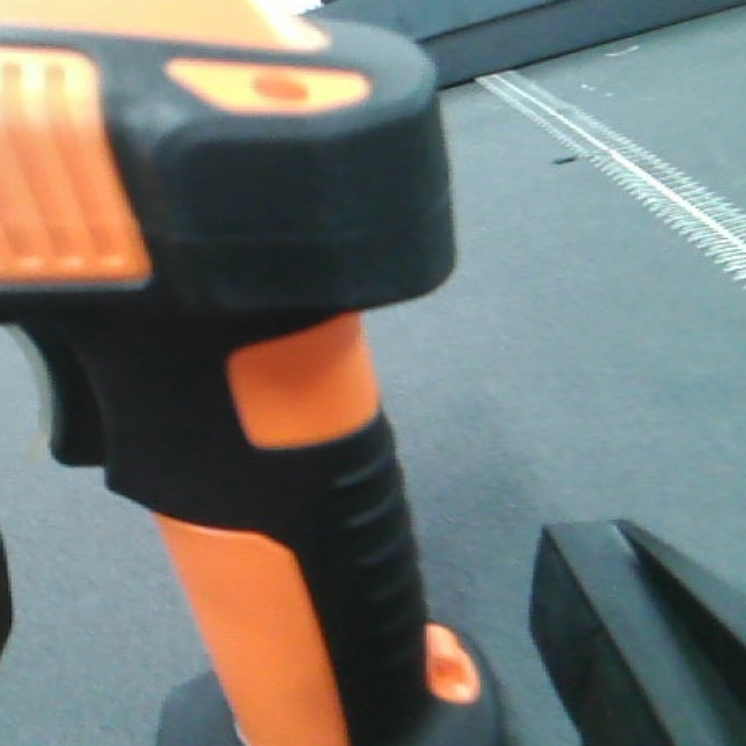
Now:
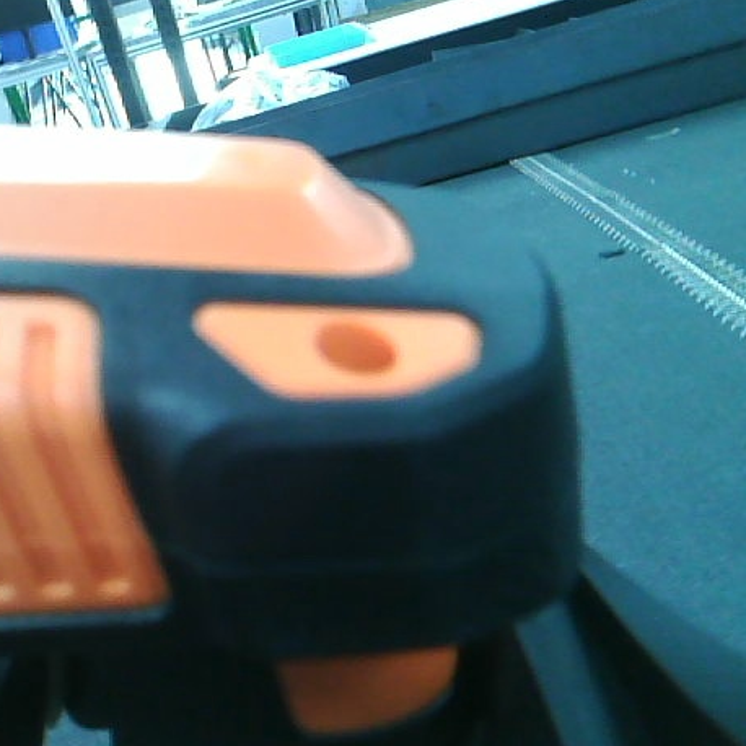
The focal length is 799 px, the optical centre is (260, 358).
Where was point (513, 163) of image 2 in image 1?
[479, 80]
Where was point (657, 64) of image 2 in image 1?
out of view
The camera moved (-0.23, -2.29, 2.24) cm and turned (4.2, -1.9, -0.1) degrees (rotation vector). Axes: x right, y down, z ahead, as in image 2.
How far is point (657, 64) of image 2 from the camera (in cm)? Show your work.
Same point in image 1: out of view, so can't triangulate
Estimated depth ≈ 60.8 cm
